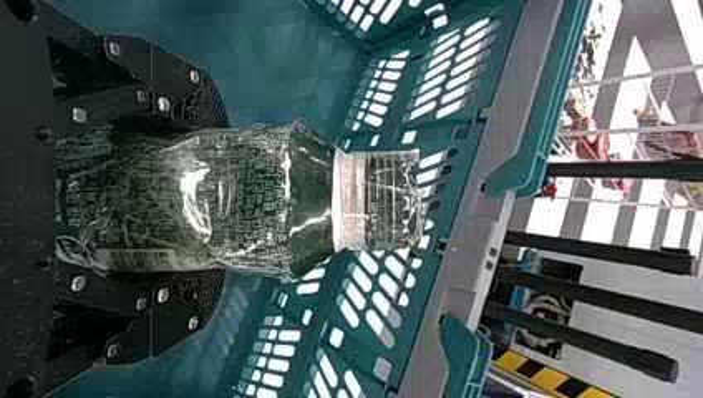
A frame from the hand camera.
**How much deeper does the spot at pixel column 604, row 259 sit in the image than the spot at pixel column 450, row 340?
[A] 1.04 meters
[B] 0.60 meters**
[A] 1.04 meters

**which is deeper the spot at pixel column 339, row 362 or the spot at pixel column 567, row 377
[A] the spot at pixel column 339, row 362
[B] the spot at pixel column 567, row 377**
[B] the spot at pixel column 567, row 377

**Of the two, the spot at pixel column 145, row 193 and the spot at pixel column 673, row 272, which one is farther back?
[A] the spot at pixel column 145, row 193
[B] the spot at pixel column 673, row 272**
[B] the spot at pixel column 673, row 272

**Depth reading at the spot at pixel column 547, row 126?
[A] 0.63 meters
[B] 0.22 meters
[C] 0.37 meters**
[B] 0.22 meters

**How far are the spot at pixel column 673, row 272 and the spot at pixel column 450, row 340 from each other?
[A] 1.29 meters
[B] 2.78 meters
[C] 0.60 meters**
[A] 1.29 meters

